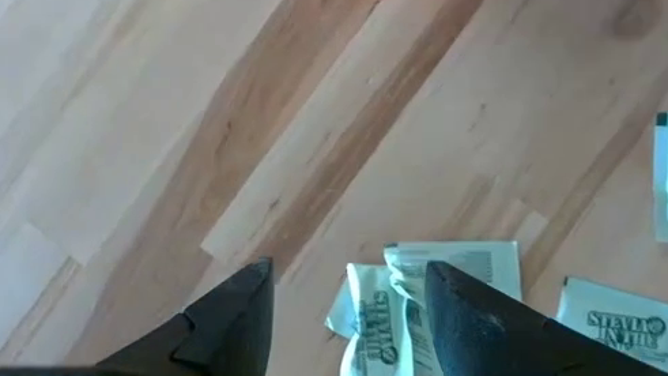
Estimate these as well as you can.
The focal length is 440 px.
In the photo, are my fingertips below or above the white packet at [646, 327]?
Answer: Above.
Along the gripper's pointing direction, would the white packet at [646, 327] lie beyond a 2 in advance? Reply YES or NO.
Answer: YES.
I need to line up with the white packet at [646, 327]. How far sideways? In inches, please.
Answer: Right by 5.6 in.
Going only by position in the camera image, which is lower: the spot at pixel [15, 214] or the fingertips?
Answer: The fingertips.
